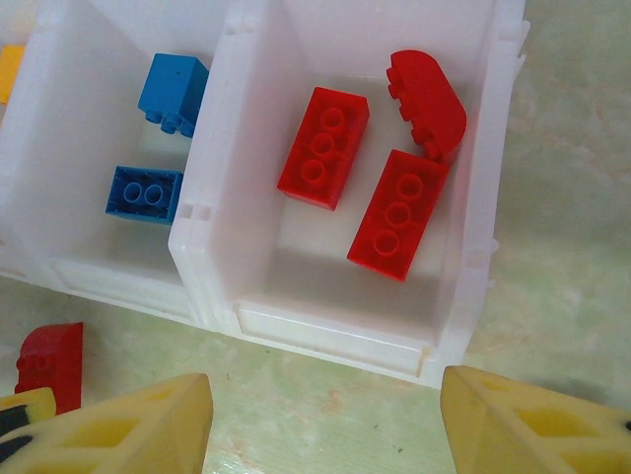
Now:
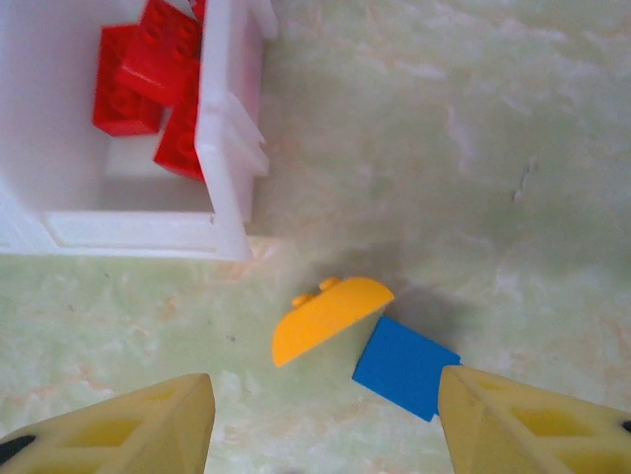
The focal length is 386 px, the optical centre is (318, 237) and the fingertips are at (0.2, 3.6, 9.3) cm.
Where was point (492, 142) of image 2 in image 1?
out of view
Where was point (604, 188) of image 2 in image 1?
out of view
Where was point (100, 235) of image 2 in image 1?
[290, 332]
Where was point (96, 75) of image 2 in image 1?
[294, 138]
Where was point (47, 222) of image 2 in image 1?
[240, 312]
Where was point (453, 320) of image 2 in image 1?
out of view
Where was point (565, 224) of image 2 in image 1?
out of view
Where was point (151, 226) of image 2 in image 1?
[352, 338]
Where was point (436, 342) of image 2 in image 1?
out of view
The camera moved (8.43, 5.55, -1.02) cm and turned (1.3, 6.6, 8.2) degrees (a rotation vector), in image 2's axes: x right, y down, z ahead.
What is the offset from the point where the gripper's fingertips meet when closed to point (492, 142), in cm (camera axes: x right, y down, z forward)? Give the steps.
Match in image 1: out of view, so can't triangulate
Estimated depth ≈ 21.0 cm
Right of the camera = (x − centre x) × depth ÷ focal length = (492 − 318) × 21.0 ÷ 386 = 9.5 cm
Down from the camera = (y − centre y) × depth ÷ focal length = (142 − 237) × 21.0 ÷ 386 = -5.2 cm
Offset = (right, down, depth) − fingertips = (9.5, -5.2, 21.0) − (0.2, 3.6, 9.3) = (9.3, -8.8, 11.7) cm
Between the fingers? no
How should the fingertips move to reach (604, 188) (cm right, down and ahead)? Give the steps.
Match in image 1: out of view, so can't triangulate
Estimated depth ≈ 19.7 cm
Right of the camera ≈ 14.9 cm
Down from the camera ≈ -2.6 cm
Offset = (right, down, depth) − fingertips = (14.9, -2.6, 19.7) − (0.2, 3.6, 9.3) = (14.7, -6.2, 10.4) cm
Between the fingers? no
